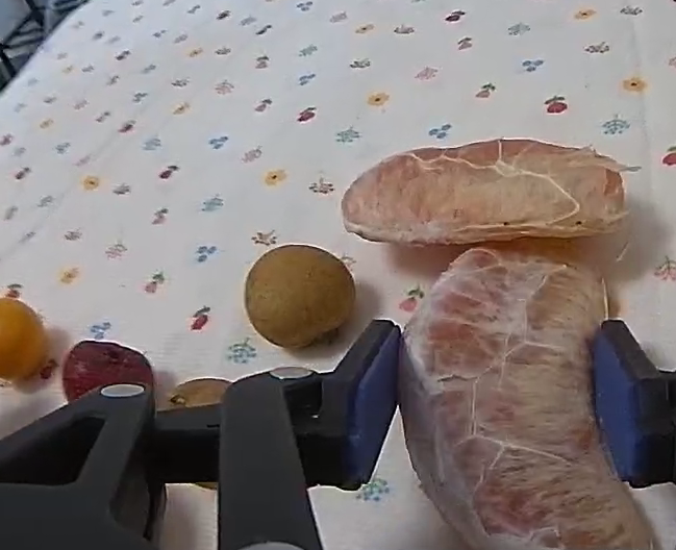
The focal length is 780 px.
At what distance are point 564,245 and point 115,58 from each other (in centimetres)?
27.1

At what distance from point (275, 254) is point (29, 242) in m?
0.136

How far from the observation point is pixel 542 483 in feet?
0.361

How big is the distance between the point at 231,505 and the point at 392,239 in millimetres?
125

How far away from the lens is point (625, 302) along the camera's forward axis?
17.3 centimetres

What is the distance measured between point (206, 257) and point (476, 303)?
0.127 m

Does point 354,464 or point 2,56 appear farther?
point 2,56

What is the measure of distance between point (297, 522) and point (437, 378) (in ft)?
0.189

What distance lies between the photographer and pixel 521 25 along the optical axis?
0.266 meters

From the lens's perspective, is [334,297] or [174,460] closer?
[174,460]

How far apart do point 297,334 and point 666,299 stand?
0.292 ft

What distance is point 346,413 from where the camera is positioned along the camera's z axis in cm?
10.4

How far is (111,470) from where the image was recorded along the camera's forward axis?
3.14 inches

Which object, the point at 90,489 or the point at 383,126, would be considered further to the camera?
the point at 383,126

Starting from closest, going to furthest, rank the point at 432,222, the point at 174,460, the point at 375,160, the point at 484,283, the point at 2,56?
the point at 174,460 → the point at 484,283 → the point at 432,222 → the point at 375,160 → the point at 2,56

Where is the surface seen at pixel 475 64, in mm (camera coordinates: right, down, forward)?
(47, -73, 259)

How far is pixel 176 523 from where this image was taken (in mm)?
172

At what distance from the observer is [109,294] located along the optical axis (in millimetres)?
246

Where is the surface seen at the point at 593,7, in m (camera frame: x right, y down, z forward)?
(0.091, -0.096, 0.259)

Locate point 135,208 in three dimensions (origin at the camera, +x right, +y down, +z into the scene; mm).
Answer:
(-73, -22, 273)

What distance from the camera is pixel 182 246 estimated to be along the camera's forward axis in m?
0.249

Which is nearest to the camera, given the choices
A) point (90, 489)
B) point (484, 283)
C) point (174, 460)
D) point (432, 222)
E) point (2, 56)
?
point (90, 489)

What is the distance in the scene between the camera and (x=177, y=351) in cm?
21.8
